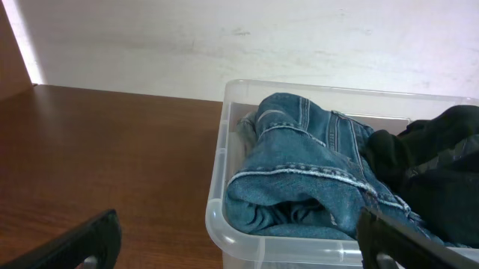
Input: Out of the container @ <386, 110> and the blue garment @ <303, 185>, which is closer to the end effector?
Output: It would be the blue garment.
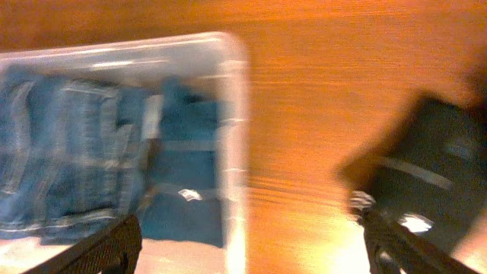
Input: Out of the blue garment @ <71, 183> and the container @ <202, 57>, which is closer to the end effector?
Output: It would be the container.
